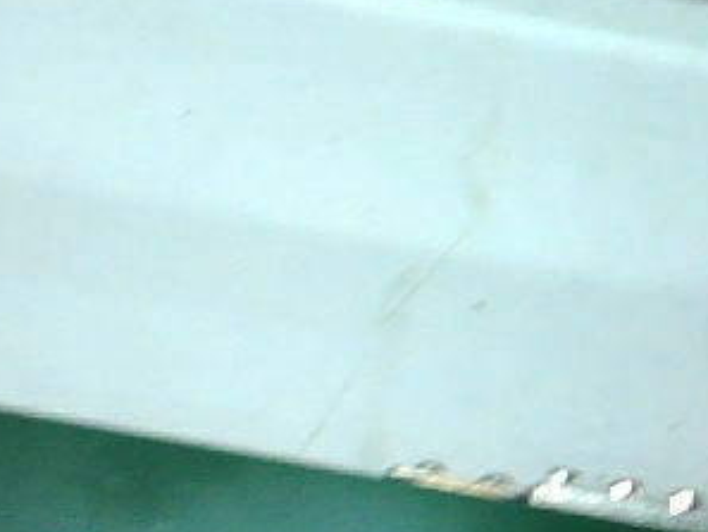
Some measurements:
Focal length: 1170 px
- estimated depth of point (230, 425): 34 centimeters.
- point (8, 509) to point (706, 275) dist: 20 centimeters.
- depth excess of point (635, 437) over point (294, 497): 6 centimeters.
- depth of point (539, 10): 37 centimeters.
- point (8, 509) vs point (125, 165) closest: Point (8, 509).
